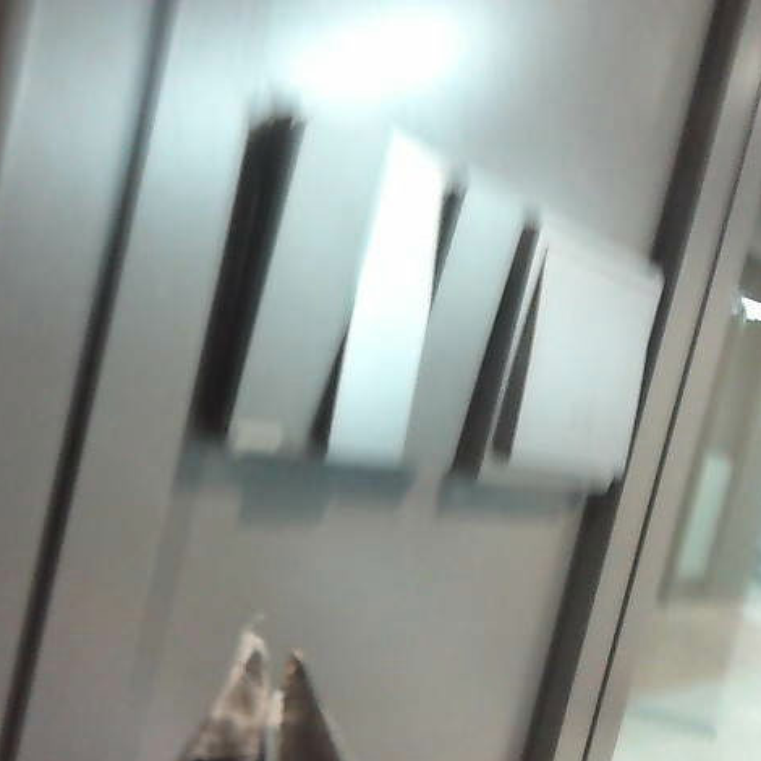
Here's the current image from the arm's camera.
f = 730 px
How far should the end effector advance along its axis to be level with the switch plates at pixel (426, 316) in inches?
5.0
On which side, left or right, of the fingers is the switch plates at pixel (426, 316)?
right
